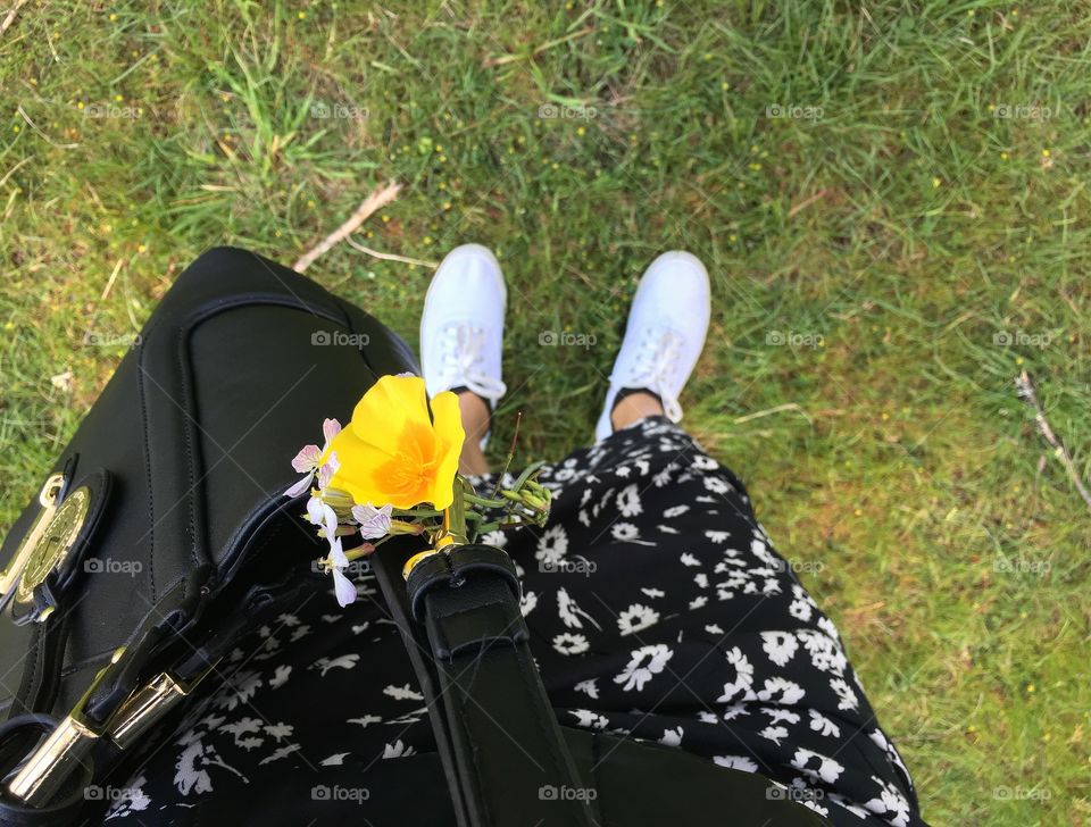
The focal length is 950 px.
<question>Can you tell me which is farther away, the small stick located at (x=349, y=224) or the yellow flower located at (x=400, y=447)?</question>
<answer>the small stick</answer>
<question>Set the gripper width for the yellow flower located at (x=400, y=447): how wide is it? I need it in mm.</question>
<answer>about 58mm</answer>
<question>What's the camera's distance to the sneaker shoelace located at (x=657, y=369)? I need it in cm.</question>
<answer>about 94.2cm</answer>
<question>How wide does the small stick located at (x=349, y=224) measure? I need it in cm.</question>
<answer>about 1.3cm</answer>
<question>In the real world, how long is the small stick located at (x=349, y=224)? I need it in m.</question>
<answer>about 0.138m</answer>
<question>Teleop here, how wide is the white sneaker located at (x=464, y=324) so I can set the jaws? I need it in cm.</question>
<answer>about 8.2cm</answer>
